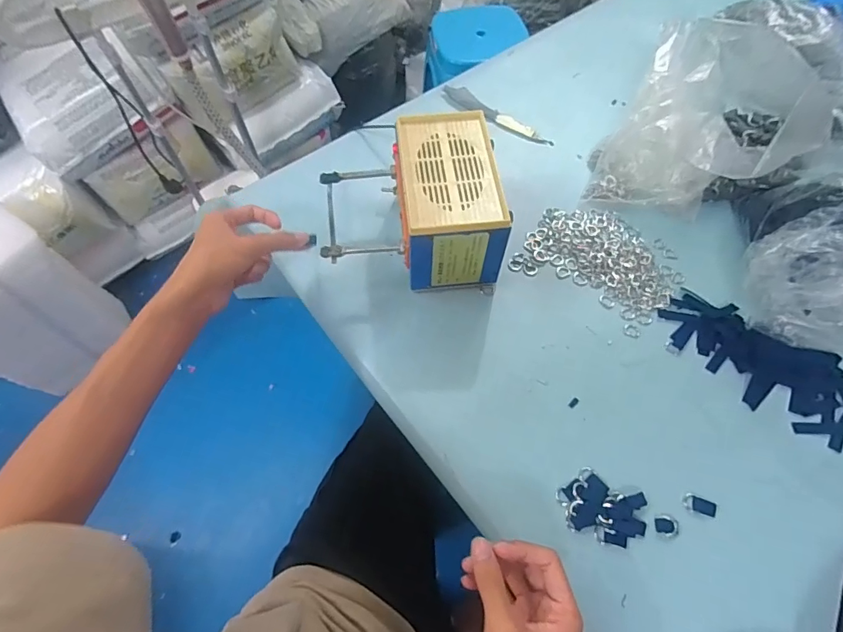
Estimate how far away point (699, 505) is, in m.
0.453
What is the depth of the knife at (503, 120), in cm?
73.3
